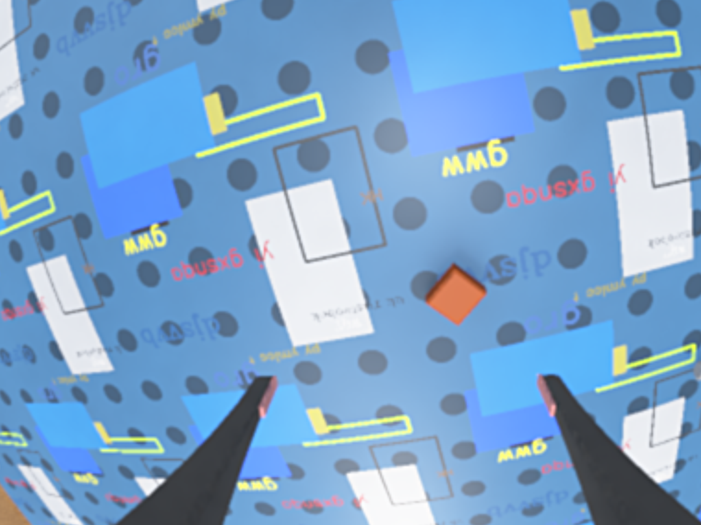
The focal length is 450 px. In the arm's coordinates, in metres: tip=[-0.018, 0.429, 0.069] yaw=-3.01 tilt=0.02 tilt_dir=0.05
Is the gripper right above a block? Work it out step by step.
Block: at (456, 293)
Where the gripper would land: (410, 287)
Error right in the image ≈ 0.020 m
Error up in the image ≈ 0.001 m
Image right, in the arm's axes = (cos(yaw), sin(yaw)) = (cos(-3.01), sin(-3.01)) = (-0.991, -0.131)
Image up, in the arm's axes = (-sin(yaw), cos(yaw)) = (0.131, -0.991)
Move = error right · image right + error up · image up = 0.020 · (-0.991, -0.131) + 0.001 · (0.131, -0.991) = (-0.020, -0.004) m
New position = tip + move = (-0.018, 0.429) + (-0.020, -0.004) = (-0.038, 0.425) m
Length of the move = √((-0.020)² + (-0.004)²) = 0.02040 m
Lined up (within 0.02 m)? 0.02040 ≥ 0.02, so no
